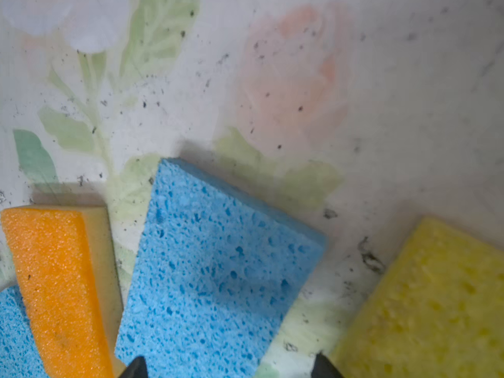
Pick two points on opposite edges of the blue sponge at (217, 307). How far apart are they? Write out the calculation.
Real span ≈ 7.3 cm
Opposite edges: (135, 261), (272, 338)
Span in pixels = √((272 − 135)² + (338 − 261)²) = 157 px
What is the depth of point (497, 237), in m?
0.081
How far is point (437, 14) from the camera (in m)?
0.075
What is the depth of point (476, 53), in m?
0.073
